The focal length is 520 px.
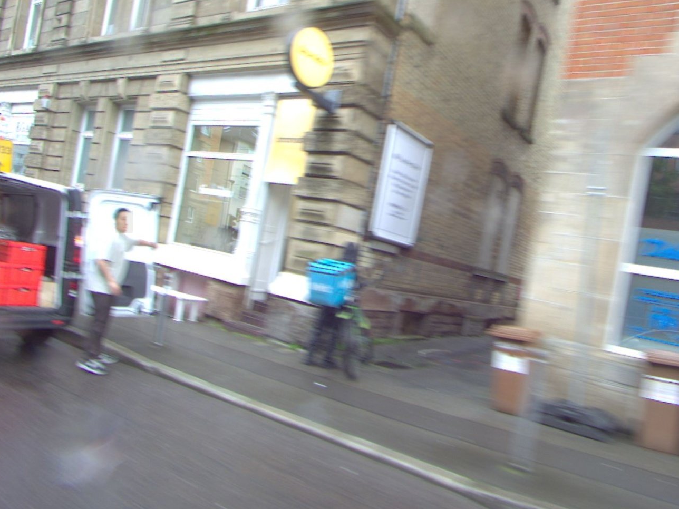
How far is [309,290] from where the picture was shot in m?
6.48

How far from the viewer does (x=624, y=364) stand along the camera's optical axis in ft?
16.9

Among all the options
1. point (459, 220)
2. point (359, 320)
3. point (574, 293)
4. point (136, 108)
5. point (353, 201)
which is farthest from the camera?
point (136, 108)

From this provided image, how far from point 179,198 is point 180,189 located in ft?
0.54

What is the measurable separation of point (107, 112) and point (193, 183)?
3.24m

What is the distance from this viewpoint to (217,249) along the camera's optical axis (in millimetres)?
10484

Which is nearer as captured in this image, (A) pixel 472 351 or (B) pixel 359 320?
(B) pixel 359 320

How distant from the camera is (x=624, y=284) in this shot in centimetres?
553

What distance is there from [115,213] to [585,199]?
5.59 meters

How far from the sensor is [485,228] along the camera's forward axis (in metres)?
11.9

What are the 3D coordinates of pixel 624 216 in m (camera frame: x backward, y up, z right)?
(-5.38, 0.40, 3.10)

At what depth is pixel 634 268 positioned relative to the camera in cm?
549

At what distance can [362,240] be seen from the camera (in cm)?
838

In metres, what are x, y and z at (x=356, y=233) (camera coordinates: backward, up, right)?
(-8.17, 0.31, 0.28)

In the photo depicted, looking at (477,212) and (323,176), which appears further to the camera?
(477,212)

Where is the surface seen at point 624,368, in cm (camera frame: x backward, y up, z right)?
(-513, -115, 299)

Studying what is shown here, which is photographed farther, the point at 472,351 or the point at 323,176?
the point at 472,351

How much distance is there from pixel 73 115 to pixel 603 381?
13202mm

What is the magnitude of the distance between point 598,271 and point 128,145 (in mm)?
10754

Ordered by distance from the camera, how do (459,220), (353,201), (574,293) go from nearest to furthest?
1. (574,293)
2. (353,201)
3. (459,220)

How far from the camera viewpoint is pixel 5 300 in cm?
625

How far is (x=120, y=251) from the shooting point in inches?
241

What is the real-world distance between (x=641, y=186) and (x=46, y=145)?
13.7 meters
